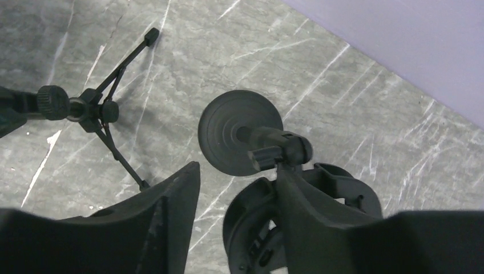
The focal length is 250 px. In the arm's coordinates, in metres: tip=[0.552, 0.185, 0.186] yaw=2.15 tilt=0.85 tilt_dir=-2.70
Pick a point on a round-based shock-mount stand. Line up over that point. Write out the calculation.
Round-based shock-mount stand: at (237, 129)
Going straight down, the gripper lands at: (223, 146)
Error right in the image ≈ 0.018 m
Error up in the image ≈ 0.020 m
Image right, in the arm's axes = (cos(yaw), sin(yaw)) = (cos(2.15), sin(2.15)) = (-0.547, 0.837)
Image up, in the arm's axes = (-sin(yaw), cos(yaw)) = (-0.837, -0.547)
Move = error right × image right + error up × image up = 0.018 × (-0.547, 0.837) + 0.020 × (-0.837, -0.547) = (-0.027, 0.004) m
Goal = tip + move = (0.552, 0.185) + (-0.027, 0.004) = (0.525, 0.189) m
Distance to move = √((-0.027)² + 0.004²) = 0.027 m
Lined up before moving (within 0.02 m)? 0.027 ≥ 0.02, so no
